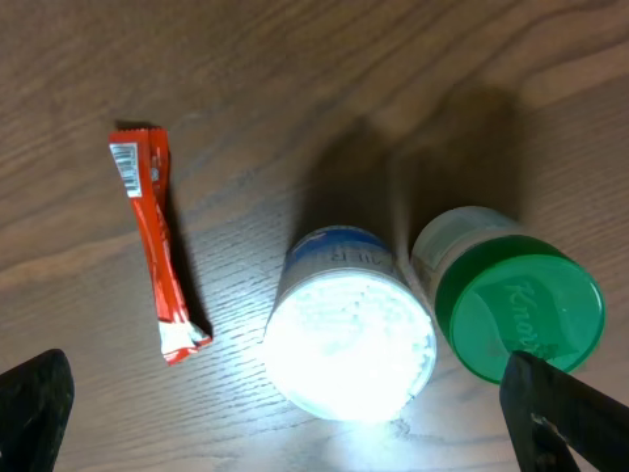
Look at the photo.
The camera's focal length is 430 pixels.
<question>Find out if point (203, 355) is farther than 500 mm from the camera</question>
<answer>No</answer>
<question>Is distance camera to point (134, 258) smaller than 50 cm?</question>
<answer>Yes</answer>
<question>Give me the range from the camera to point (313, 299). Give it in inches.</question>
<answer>Approximately 7.5 in.</answer>
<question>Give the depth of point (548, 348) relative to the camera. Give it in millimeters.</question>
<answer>192 mm or so.</answer>
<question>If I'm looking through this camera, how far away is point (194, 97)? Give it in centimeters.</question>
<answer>Somewhere near 24.3 cm.</answer>
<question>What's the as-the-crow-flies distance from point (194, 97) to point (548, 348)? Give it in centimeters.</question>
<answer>I'd say 22.1 cm.</answer>
